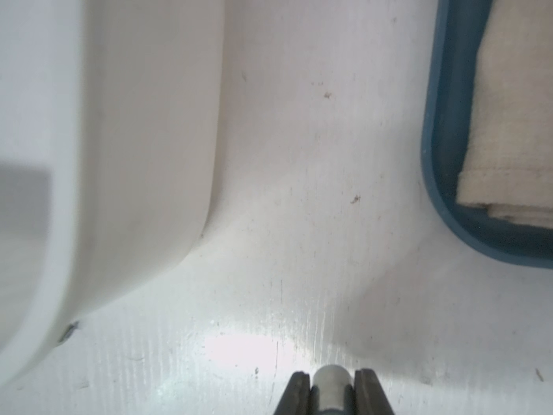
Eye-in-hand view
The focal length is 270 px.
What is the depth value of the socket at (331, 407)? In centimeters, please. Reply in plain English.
From the lens, the socket at (331, 407) is about 6.9 centimeters away.
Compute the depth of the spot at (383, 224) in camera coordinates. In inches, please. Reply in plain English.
Along the camera's viewing axis, the spot at (383, 224) is 3.8 inches out.
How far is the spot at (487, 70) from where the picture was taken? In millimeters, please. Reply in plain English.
The range from the camera to the spot at (487, 70) is 79 millimeters.
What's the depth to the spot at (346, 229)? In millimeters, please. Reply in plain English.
The depth of the spot at (346, 229) is 101 millimeters.
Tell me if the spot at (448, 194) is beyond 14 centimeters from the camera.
Nope
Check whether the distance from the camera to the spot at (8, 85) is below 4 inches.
Nope
